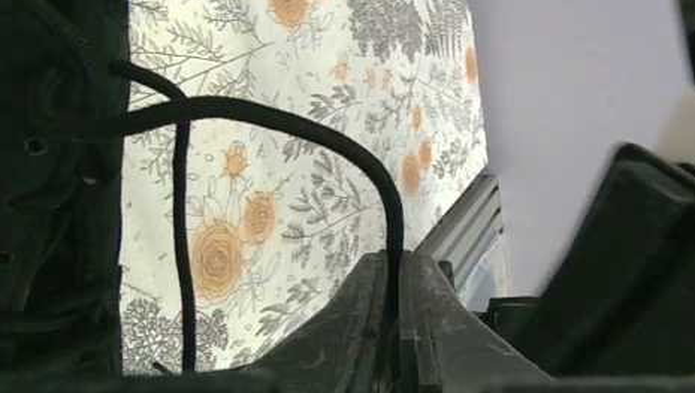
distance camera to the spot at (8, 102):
5.5in
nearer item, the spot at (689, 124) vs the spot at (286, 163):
the spot at (689, 124)
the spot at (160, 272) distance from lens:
12.2in
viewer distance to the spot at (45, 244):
6.4in
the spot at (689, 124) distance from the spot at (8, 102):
6.3in
